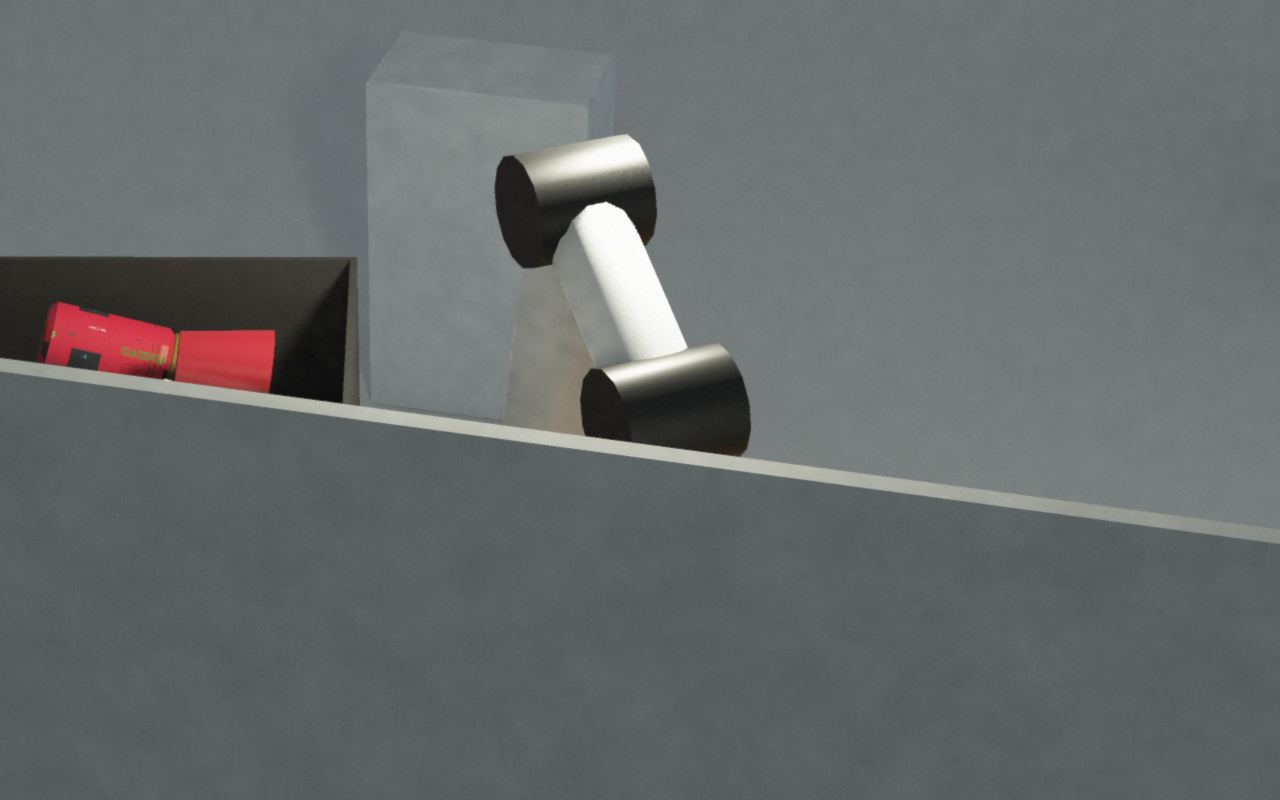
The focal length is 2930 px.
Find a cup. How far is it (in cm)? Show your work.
Position in the image: (226, 359)
Opposite edges: (177, 351), (272, 362)
Apparent size = sqrt((272 - 177)^2 + (362 - 351)^2) = 96 px
True size: about 9.7 cm
Distance = focal length * true size / apparent size = 2930 * 9.7 / 96 = 296.1 cm
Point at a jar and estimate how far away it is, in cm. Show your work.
Position in the image: (107, 343)
Opposite edges: (43, 331), (176, 349)
Apparent size = sqrt((176 - 43)^2 + (349 - 331)^2) = 134 px
True size: about 13.8 cm
Distance = focal length * true size / apparent size = 2930 * 13.8 / 134 = 301.7 cm
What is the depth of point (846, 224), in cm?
574.5
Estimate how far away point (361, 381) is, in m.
5.158
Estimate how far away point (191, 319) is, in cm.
320.6
